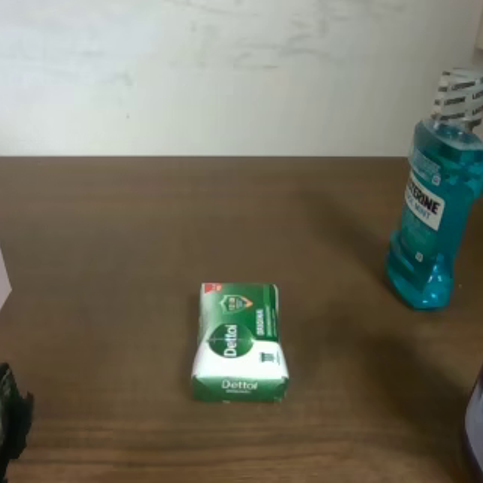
Query: The arm nudges the teal mouthwash bottle at (x=449, y=157) directly toward the green soap packet at (x=238, y=361). In which image direction does the teal mouthwash bottle at (x=449, y=157) move, left or right?
(1) left
(2) right
Result: 1
Query: To tow the green soap packet at (x=238, y=361) farther from the teal mouthwash bottle at (x=449, y=157), which way should the robot drag it, left or right?
(1) left
(2) right
Result: 1
